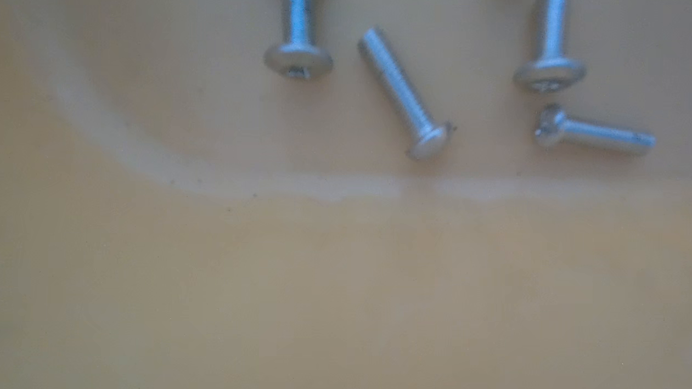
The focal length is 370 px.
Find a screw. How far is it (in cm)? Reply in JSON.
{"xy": [430, 134], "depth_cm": 7.1}
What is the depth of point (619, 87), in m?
0.071
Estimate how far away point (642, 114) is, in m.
0.072
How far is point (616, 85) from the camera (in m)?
0.071
